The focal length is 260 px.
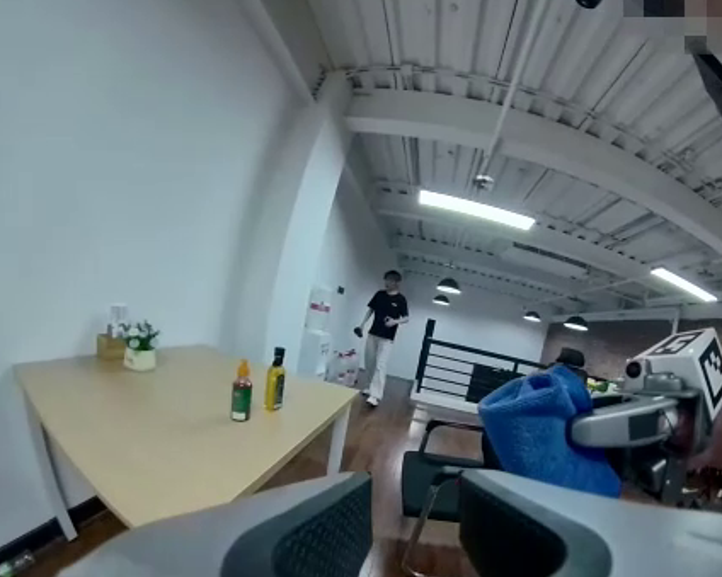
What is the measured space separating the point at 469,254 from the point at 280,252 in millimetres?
3916

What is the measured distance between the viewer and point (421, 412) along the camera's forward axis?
9.935 ft

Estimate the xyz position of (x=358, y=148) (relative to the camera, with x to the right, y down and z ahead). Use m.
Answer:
(-0.064, -1.619, 2.920)

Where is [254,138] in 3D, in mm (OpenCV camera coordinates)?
(-697, -976, 1590)

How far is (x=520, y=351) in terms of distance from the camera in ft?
13.905

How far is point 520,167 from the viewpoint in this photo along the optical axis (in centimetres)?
232.2

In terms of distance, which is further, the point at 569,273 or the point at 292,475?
the point at 569,273

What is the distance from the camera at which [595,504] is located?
40 mm

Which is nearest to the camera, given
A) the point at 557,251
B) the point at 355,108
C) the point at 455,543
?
the point at 455,543

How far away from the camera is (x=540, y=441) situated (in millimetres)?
125

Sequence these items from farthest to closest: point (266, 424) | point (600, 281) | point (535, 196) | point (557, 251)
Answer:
point (600, 281) → point (557, 251) → point (535, 196) → point (266, 424)

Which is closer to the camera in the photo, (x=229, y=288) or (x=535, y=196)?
(x=229, y=288)

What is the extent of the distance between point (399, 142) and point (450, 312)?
3178 mm

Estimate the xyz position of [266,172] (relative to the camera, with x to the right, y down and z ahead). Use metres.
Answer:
(-0.669, -0.820, 1.786)

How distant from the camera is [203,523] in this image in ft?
0.183

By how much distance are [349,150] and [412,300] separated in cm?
311.0

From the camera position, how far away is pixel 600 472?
0.102 metres

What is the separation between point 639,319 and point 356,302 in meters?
5.662

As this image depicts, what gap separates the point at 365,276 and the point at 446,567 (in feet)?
12.820

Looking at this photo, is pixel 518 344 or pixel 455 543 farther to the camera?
pixel 518 344

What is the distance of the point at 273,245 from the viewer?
1.762m

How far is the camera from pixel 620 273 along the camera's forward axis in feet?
9.053

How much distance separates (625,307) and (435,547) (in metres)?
6.041
